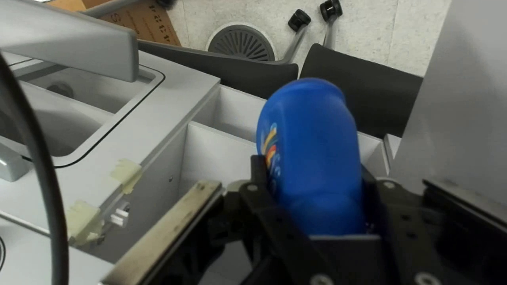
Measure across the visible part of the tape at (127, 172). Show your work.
Physical size ≈ 2.1 cm
Opposite edges: (115, 168), (136, 182)
Size in the image = √((136 - 115)² + (182 - 168)²) = 25 px
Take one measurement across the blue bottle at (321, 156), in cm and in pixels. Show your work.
Physical size ≈ 4.6 cm
Opposite edges: (266, 164), (358, 152)
Size in the image = √((358 - 266)² + (164 - 152)²) = 93 px
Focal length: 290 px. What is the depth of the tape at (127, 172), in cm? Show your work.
Distance = focal length × physical size / size in the image = 290 × 2.1 / 25 = 24.4 cm
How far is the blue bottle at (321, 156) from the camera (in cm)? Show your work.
Distance = focal length × physical size / size in the image = 290 × 4.6 / 93 = 14.3 cm
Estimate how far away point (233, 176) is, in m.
0.359
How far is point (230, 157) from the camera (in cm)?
34.7
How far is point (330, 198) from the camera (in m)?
0.127
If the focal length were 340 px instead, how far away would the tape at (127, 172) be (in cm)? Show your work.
Distance = focal length × physical size / size in the image = 340 × 2.1 / 25 = 28.6 cm
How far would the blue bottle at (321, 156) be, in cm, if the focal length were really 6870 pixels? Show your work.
Distance = focal length × physical size / size in the image = 6870 × 4.6 / 93 = 339.8 cm
